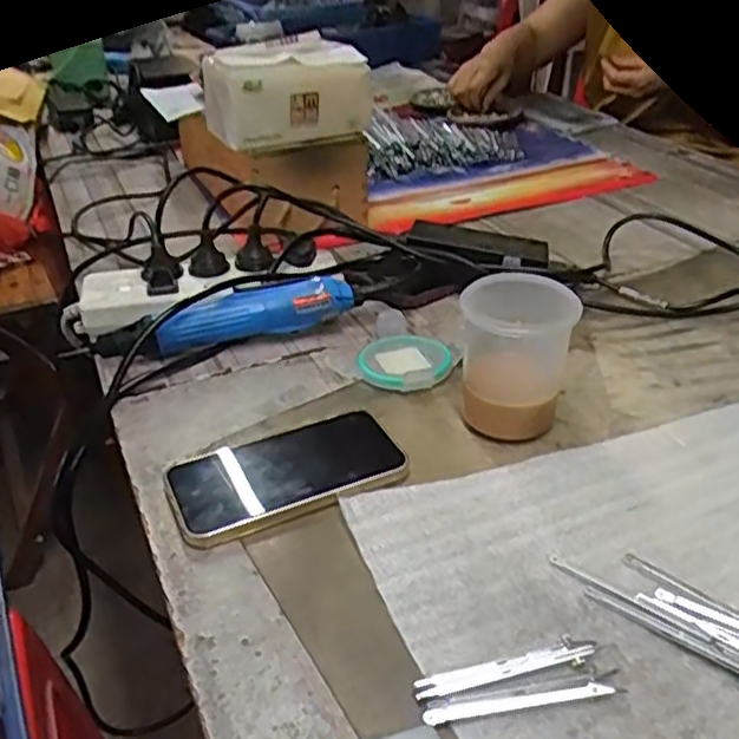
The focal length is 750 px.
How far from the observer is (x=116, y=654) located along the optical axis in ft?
3.996

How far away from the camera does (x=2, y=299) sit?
88.8 cm

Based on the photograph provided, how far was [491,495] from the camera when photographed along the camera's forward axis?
45.9 centimetres

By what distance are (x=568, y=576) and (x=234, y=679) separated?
0.186m

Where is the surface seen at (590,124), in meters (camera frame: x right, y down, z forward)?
(0.297, -0.329, 1.008)

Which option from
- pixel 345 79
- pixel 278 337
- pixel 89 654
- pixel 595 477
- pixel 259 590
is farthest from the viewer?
pixel 89 654

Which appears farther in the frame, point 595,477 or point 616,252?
point 616,252

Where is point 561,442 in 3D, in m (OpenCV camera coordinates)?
(0.131, 0.049, 0.512)

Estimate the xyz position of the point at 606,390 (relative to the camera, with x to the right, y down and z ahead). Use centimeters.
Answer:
(17.4, 1.5, 55.3)

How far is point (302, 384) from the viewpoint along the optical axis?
0.570m

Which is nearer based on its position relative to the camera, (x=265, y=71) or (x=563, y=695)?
(x=563, y=695)

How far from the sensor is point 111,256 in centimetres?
68.9

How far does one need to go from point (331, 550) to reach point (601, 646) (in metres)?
0.150

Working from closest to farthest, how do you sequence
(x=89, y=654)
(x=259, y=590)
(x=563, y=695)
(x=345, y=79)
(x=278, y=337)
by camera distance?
(x=563, y=695)
(x=259, y=590)
(x=278, y=337)
(x=345, y=79)
(x=89, y=654)

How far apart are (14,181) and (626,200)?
0.686 metres

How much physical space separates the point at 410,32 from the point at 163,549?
3.677 feet

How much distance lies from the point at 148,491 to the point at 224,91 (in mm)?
386

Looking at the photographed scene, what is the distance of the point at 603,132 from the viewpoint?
97.9 cm

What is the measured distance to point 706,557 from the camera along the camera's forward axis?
422 millimetres

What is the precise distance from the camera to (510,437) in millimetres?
510

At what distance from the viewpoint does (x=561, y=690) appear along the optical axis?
35.3cm

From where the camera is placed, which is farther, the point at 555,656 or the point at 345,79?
the point at 345,79
